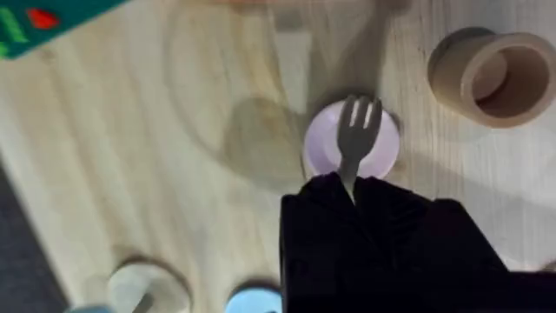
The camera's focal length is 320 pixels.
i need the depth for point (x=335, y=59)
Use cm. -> Roughly 26.3 centimeters
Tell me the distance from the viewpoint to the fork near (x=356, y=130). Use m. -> Roughly 0.193 meters
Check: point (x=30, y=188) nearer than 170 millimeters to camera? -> Nope
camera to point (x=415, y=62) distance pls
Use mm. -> Roughly 255 millimeters
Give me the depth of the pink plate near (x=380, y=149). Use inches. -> Roughly 10.7 inches
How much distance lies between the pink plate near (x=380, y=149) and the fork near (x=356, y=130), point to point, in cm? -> Roughly 9.1 centimeters
